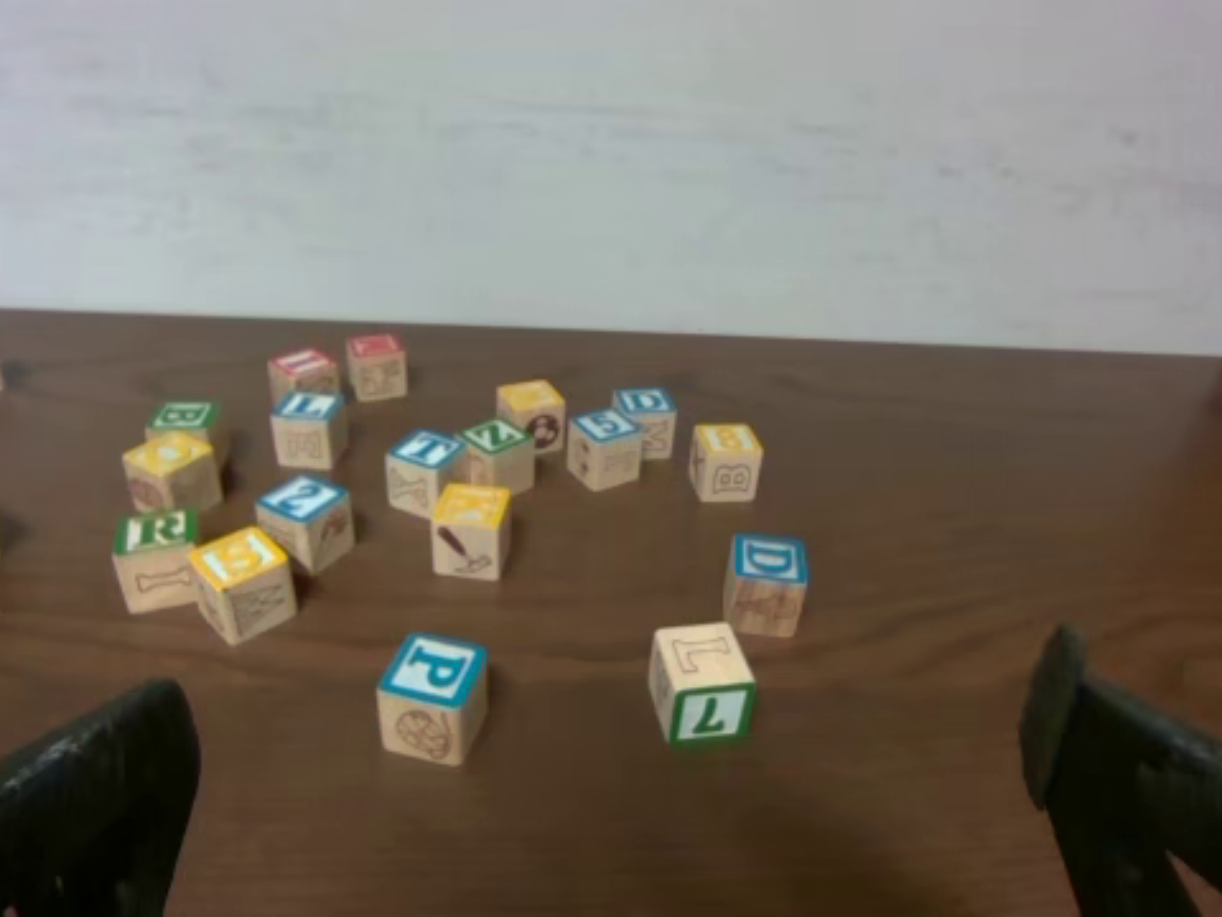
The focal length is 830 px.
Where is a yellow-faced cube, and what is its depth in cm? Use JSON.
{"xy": [243, 564], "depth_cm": 32.1}
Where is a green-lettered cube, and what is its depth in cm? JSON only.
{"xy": [701, 678], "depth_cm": 28.7}
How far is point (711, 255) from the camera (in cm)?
60.6
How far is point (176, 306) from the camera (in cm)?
59.9
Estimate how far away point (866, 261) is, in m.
0.616
